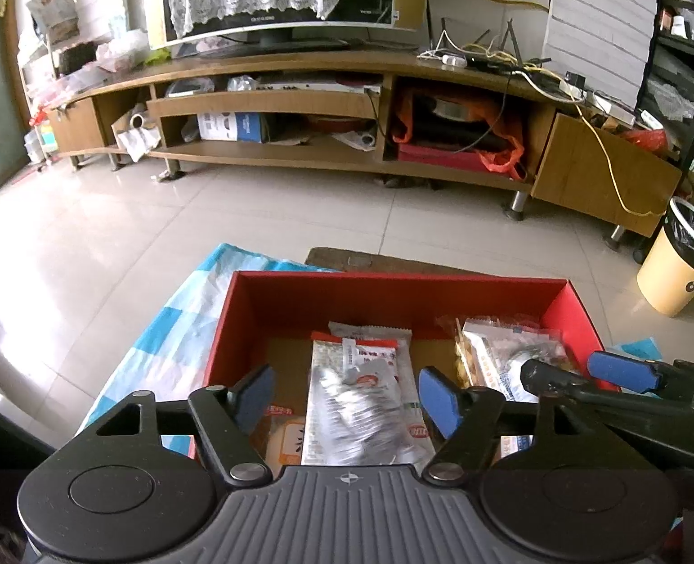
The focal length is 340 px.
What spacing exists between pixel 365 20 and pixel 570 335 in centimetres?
90.9

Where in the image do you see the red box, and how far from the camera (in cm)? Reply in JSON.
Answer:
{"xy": [395, 288], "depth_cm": 25.2}

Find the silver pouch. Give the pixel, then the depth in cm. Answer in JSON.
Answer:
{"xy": [358, 403], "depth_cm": 19.0}

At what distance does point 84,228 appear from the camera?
2.857 feet

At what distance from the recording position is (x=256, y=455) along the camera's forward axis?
0.214ft

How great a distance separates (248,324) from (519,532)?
0.240 m

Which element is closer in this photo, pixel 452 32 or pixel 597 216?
pixel 597 216

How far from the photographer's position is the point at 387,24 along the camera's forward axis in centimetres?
71.8

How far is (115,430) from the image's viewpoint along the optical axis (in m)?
0.070

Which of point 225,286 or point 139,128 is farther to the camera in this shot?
point 139,128

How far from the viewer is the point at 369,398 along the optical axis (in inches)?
7.64

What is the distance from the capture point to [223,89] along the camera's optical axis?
776 millimetres

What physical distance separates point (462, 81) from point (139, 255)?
909 millimetres

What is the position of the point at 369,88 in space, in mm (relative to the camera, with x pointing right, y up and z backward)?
(50, 446, -684)

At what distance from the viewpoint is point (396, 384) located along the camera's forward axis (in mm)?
208

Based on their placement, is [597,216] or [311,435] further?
[597,216]

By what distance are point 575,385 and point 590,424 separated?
69 mm

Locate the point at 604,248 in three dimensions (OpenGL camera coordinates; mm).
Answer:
(811, 114, -833)

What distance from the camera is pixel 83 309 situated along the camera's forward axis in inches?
25.29
